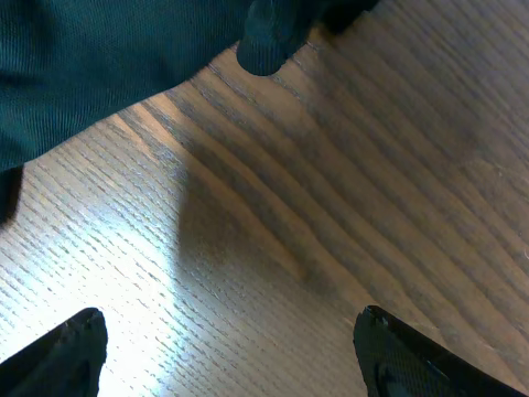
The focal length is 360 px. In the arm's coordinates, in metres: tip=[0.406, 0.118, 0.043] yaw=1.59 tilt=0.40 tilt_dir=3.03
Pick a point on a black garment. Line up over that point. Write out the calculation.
Black garment: at (4, 72)
Spot straight below the gripper: (222, 273)
Gap right in the picture ≈ -0.075 m
Gap up in the picture ≈ 0.073 m
Picture right, in the arm's axes = (cos(yaw), sin(yaw)) = (cos(1.59), sin(1.59)) = (-0.019, 1.000)
Picture up, in the arm's axes = (-sin(yaw), cos(yaw)) = (-1.000, -0.019)
Move = gap right * picture right + gap up * picture up = -0.075 * (-0.019, 1.000) + 0.073 * (-1.000, -0.019) = (-0.072, -0.076) m
New position = tip + move = (0.406, 0.118) + (-0.072, -0.076) = (0.334, 0.042) m
Length of the move = sqrt((-0.072)^2 + (-0.076)^2) = 0.105 m
Lined up before moving (within 0.02 m)? 0.105 >= 0.02, so no
